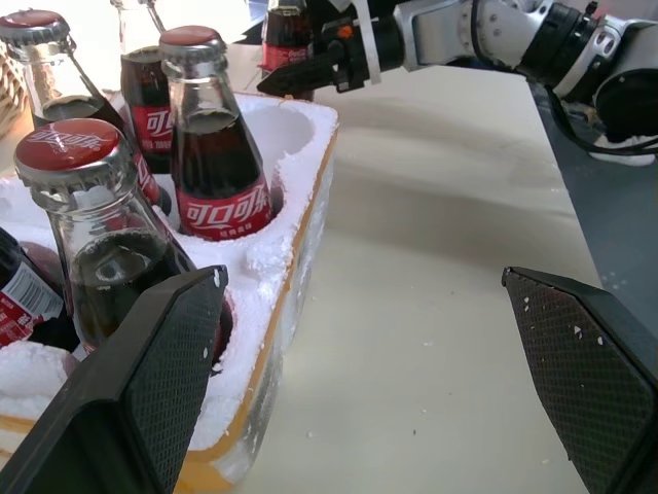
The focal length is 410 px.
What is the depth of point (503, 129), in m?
0.476
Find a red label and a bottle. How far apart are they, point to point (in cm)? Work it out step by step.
Red label: at (236, 216), depth ≈ 20.9 cm
Bottle: at (222, 192), depth ≈ 20.2 cm
Difference across the image ≈ 1.2 cm
Depth difference = 20.9 − 20.2 = 0.7 cm
Straight-line distance = √(difference across the image² + depth difference²) = √(1.2² + 0.7²) = 1.4 cm
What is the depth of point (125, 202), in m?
0.125
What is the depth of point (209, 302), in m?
0.093
